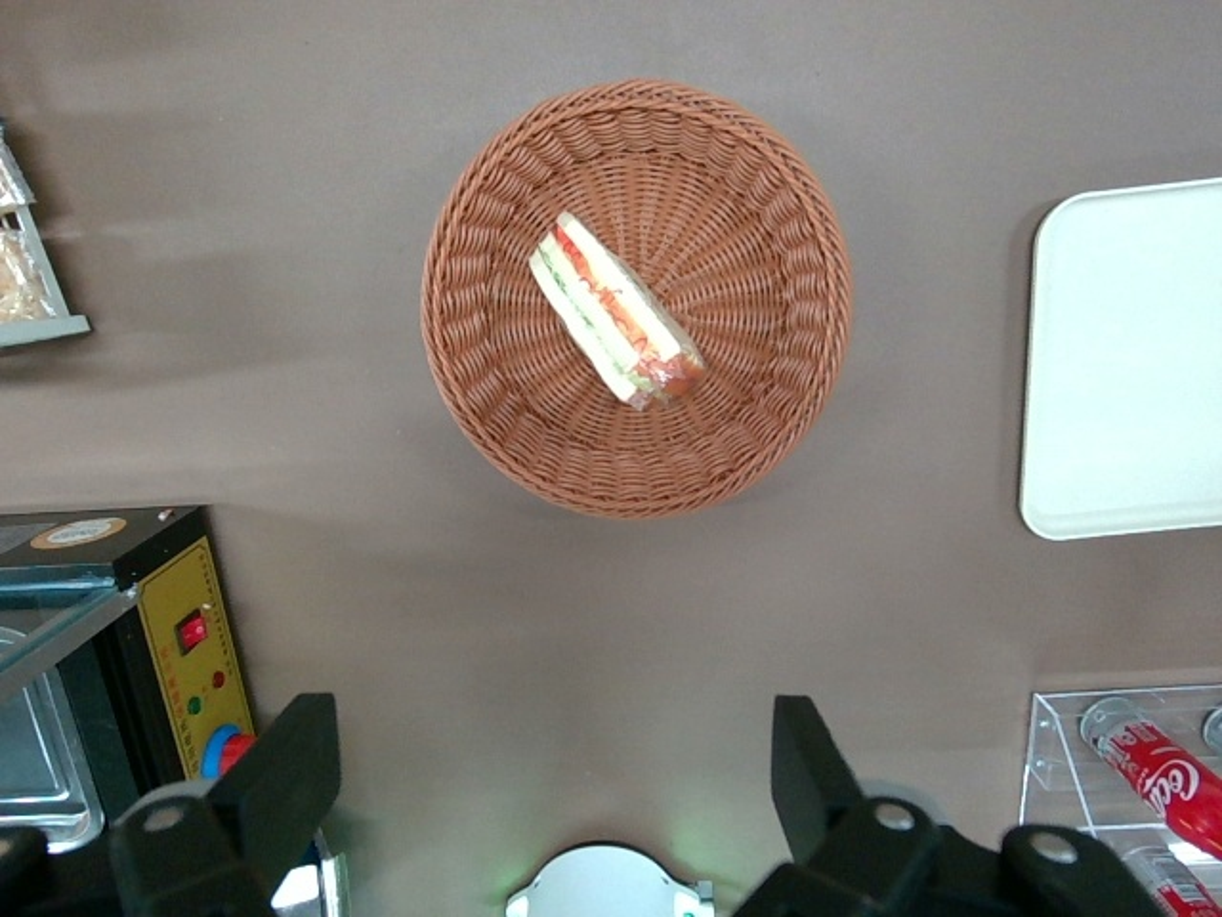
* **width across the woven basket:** 290 millimetres.
